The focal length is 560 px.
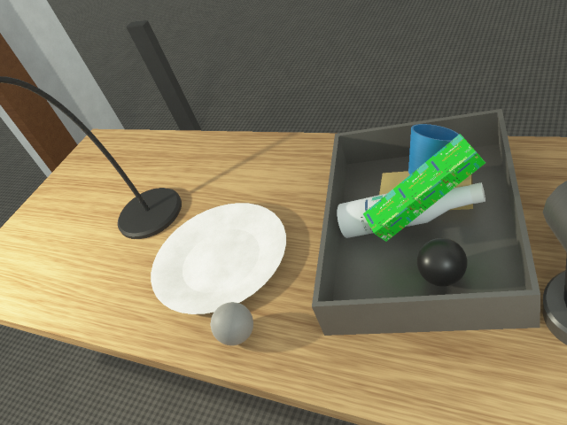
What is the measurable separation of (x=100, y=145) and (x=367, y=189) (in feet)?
1.651

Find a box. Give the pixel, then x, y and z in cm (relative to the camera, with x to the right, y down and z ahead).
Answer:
[423,188], at (20.7, -3.6, 82.5)

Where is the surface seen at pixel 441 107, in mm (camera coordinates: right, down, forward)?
(610, -405, 2156)

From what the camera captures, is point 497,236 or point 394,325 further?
point 497,236

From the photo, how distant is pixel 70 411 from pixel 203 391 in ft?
1.395

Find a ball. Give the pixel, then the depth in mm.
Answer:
[442,262], 795 mm

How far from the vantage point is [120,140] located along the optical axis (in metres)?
1.455

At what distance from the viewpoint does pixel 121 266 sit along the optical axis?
109.7 centimetres

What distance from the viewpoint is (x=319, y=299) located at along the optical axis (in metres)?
0.809

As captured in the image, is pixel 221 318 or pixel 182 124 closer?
pixel 221 318

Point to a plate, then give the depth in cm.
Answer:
(218, 258), 102.8 cm

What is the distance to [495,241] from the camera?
2.859 ft

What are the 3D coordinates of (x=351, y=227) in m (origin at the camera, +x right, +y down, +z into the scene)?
(0.112, 0.026, 0.926)

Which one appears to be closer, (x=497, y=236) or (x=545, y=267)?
(x=545, y=267)

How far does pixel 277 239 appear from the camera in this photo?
0.999 metres

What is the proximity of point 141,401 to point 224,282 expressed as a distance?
0.816 metres

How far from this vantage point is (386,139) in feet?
3.452

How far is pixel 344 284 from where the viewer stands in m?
0.899

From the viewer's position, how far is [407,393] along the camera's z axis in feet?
2.439

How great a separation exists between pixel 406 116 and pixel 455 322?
1524mm
